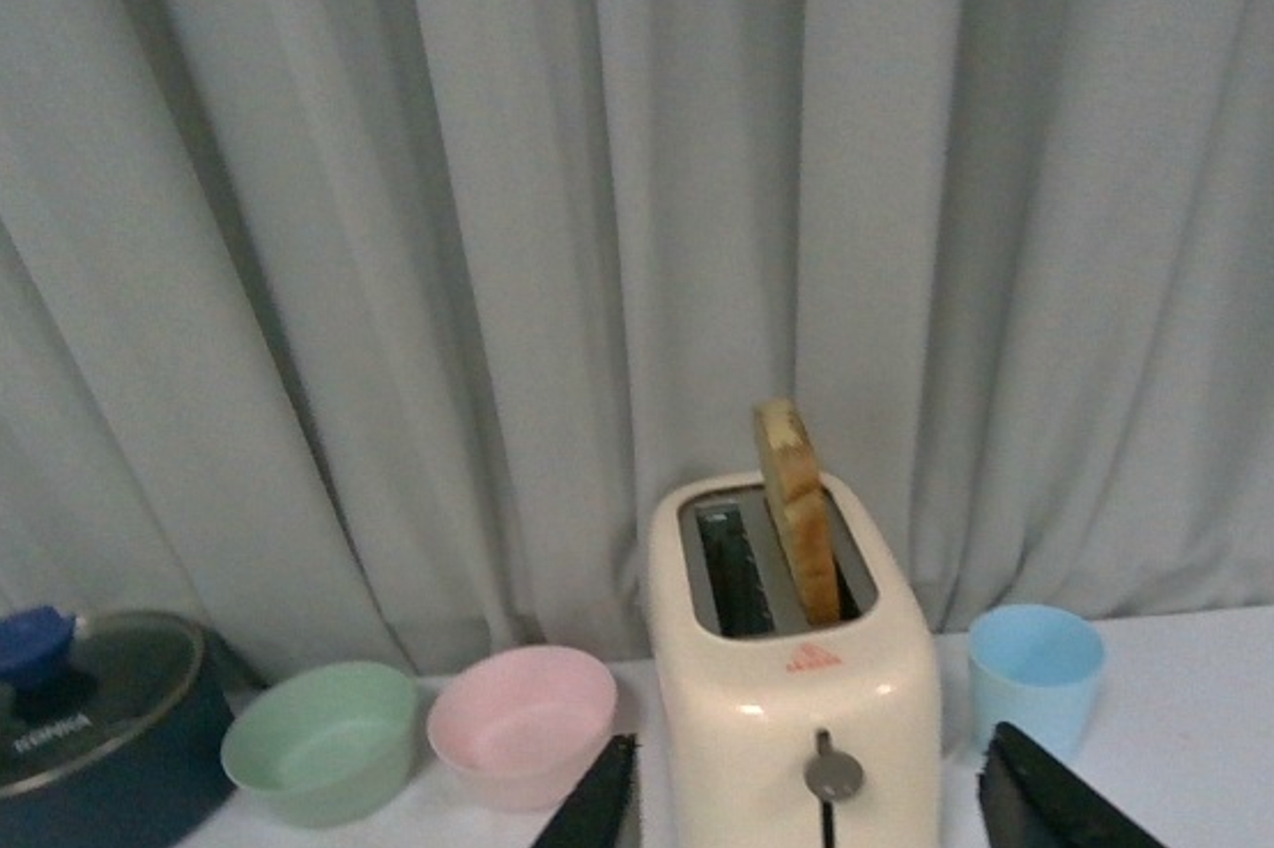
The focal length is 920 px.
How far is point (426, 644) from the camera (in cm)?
63.7
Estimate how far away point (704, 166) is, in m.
0.46
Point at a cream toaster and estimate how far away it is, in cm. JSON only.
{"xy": [803, 727], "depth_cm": 38.3}
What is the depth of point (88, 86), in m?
0.42
